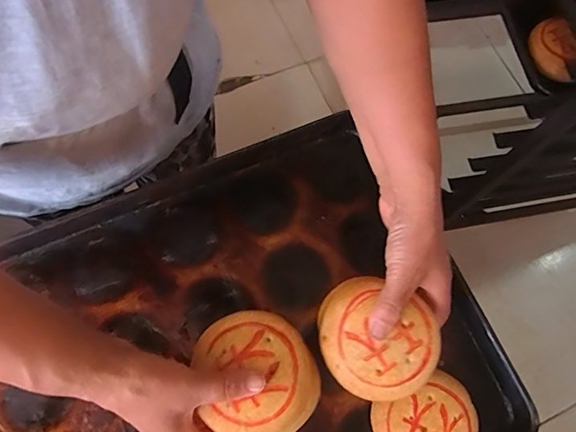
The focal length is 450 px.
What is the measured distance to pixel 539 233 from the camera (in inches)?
50.35

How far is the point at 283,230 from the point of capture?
516mm

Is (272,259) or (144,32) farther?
(272,259)

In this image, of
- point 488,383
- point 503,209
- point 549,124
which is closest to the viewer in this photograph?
point 488,383

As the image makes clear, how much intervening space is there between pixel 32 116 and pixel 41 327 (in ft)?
0.48

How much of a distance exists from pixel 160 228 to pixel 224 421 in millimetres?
234

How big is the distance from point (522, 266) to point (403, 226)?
1.08 metres

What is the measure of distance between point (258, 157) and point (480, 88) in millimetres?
1341

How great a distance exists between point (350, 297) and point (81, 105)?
0.25 meters

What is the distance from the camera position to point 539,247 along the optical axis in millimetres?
1275

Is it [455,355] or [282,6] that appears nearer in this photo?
[455,355]

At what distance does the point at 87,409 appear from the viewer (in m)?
0.46

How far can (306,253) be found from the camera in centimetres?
50.8

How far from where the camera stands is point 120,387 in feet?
1.06

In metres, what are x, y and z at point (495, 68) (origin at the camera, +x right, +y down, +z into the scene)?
(0.710, -0.502, 1.530)

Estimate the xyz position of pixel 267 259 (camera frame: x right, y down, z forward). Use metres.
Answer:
(-0.023, 0.048, 0.507)

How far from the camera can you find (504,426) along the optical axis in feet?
1.50

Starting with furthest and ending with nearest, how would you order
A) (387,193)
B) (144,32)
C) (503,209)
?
1. (503,209)
2. (387,193)
3. (144,32)

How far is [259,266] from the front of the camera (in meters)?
0.50

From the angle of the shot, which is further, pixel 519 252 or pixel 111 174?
pixel 519 252

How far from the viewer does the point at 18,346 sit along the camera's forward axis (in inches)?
11.87

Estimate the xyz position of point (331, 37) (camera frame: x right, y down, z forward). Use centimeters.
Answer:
(3.4, -13.7, 34.8)

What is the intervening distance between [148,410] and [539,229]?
125.6 centimetres
